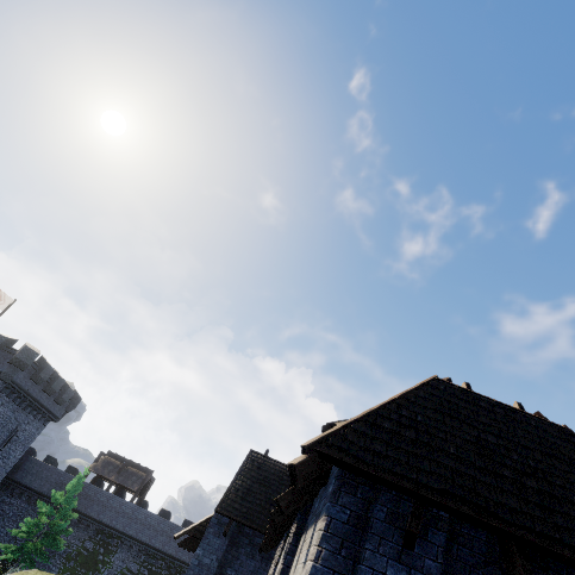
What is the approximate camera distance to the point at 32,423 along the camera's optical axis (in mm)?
38101

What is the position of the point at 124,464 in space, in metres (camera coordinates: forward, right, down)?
(42.41, -18.16, 20.32)

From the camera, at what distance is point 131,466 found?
143ft

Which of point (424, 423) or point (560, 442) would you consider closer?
point (424, 423)

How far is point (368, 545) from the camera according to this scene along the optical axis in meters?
4.52

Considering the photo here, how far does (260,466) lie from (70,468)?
39121 mm

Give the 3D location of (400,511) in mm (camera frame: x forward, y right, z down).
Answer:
(4787, 1539, 3045)

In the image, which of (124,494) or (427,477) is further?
(124,494)

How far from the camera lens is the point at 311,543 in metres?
5.18

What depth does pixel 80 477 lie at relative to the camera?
3412 cm

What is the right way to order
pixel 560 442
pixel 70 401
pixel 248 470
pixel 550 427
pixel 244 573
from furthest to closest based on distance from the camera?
1. pixel 70 401
2. pixel 248 470
3. pixel 244 573
4. pixel 550 427
5. pixel 560 442

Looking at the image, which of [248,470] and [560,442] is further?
[248,470]

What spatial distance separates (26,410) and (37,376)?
4279mm

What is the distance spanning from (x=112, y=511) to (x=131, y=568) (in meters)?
5.81

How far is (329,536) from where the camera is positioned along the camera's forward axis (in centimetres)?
473

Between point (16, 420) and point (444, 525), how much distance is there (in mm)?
42453

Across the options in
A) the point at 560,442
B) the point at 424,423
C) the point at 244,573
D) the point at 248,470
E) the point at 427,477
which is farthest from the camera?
the point at 248,470

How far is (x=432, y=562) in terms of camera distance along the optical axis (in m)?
4.43

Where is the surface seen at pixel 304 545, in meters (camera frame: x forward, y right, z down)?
(6.05, 0.30, 4.40)

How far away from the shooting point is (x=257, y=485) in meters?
16.3

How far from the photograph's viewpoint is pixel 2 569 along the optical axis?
35550 mm

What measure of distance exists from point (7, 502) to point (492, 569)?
165ft

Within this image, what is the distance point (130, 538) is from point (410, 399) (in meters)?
42.4
